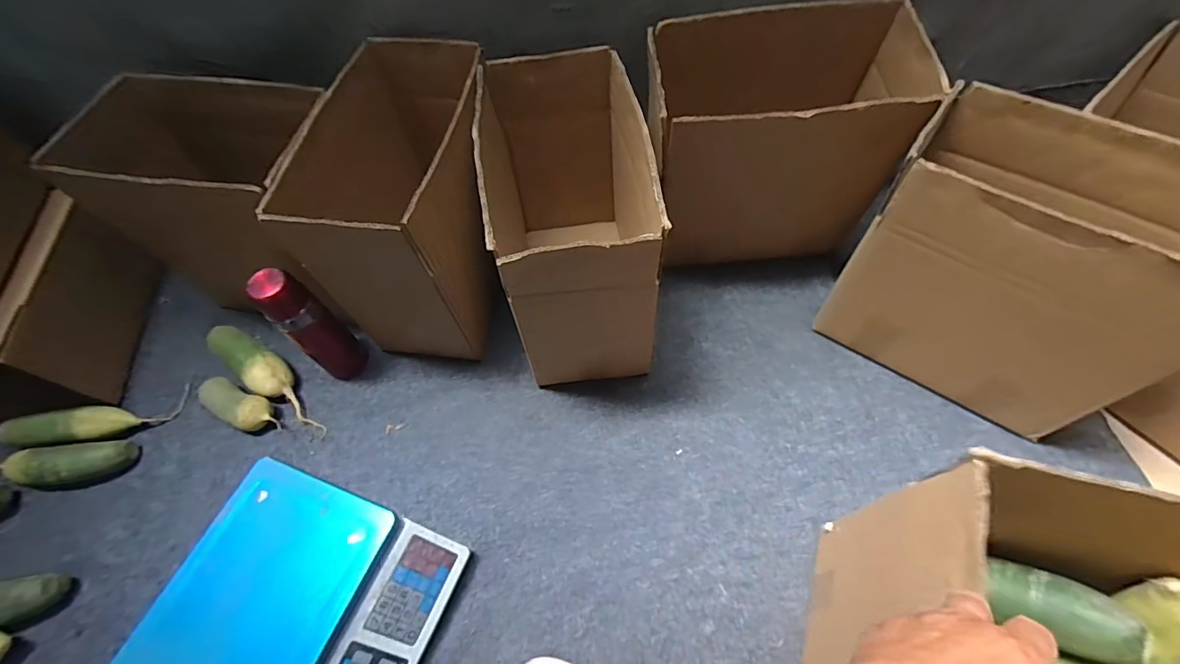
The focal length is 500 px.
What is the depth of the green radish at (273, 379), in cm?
81.6
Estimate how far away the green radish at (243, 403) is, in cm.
79.4
